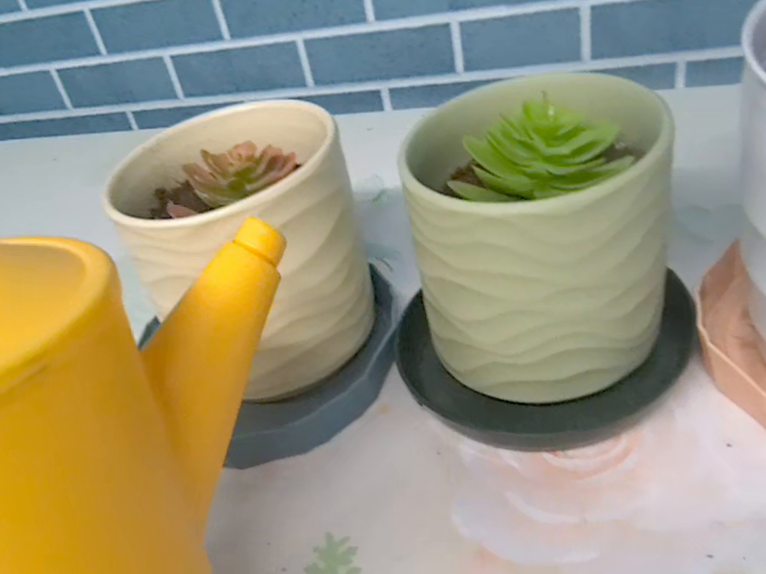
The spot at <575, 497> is 0 millimetres above the table.
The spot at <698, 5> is 45 millimetres above the table.
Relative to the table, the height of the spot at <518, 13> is 51 millimetres.
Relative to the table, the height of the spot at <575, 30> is 37 millimetres.
